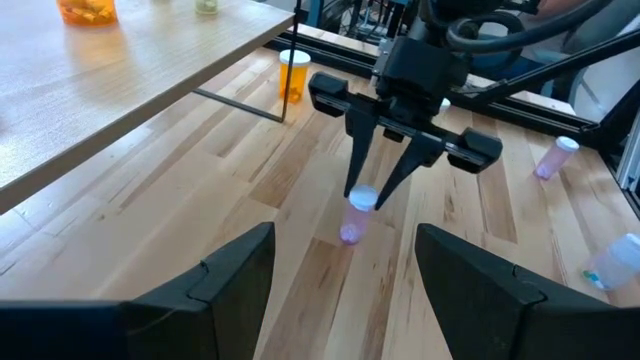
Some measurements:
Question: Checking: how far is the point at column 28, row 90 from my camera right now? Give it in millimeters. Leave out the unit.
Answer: 186

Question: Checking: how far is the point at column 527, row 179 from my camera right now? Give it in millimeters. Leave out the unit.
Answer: 460

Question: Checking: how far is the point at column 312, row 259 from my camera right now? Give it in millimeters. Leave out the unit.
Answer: 305

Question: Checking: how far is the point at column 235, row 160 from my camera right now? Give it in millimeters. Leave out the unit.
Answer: 385

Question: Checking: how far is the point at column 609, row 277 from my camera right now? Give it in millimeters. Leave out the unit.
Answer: 326

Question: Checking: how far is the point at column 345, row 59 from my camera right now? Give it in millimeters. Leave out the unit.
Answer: 619

